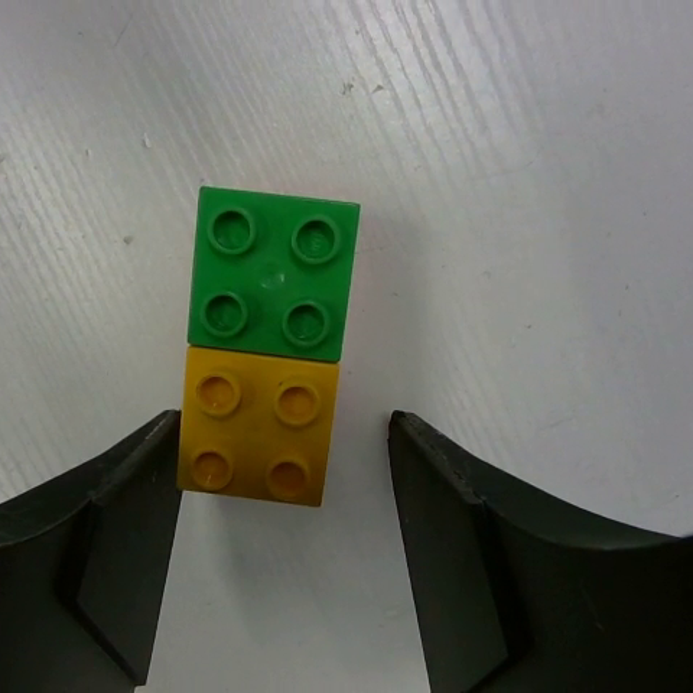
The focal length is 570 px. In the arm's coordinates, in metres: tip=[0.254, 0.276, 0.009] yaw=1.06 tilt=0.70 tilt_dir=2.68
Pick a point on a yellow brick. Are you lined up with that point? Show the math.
Yellow brick: at (256, 419)
Going straight down, the gripper lands at: (285, 423)
Error right in the picture: about -0.005 m
Error up in the picture: about 0.010 m
Picture right, in the arm's axes = (cos(yaw), sin(yaw)) = (cos(1.06), sin(1.06)) = (0.489, 0.872)
Picture up, in the arm's axes = (-sin(yaw), cos(yaw)) = (-0.872, 0.489)
Move = error right * picture right + error up * picture up = -0.005 * (0.489, 0.872) + 0.010 * (-0.872, 0.489) = (-0.011, 0.001) m
Goal = tip + move = (0.254, 0.276) + (-0.011, 0.001) = (0.243, 0.277) m
Length of the move = sqrt((-0.011)^2 + 0.001^2) = 0.011 m
Lined up (within 0.02 m)? 0.011 < 0.02, so yes
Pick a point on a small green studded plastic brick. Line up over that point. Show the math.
Small green studded plastic brick: at (272, 253)
Going straight down, the gripper lands at: (285, 423)
Error right in the picture: about -0.001 m
Error up in the picture: about 0.044 m
Picture right, in the arm's axes = (cos(yaw), sin(yaw)) = (cos(1.06), sin(1.06)) = (0.489, 0.872)
Picture up, in the arm's axes = (-sin(yaw), cos(yaw)) = (-0.872, 0.489)
Move = error right * picture right + error up * picture up = -0.001 * (0.489, 0.872) + 0.044 * (-0.872, 0.489) = (-0.039, 0.021) m
Goal = tip + move = (0.254, 0.276) + (-0.039, 0.021) = (0.215, 0.297) m
Length of the move = sqrt((-0.039)^2 + 0.021^2) = 0.044 m
Lined up already (within 0.02 m)? 0.044 >= 0.02, so no
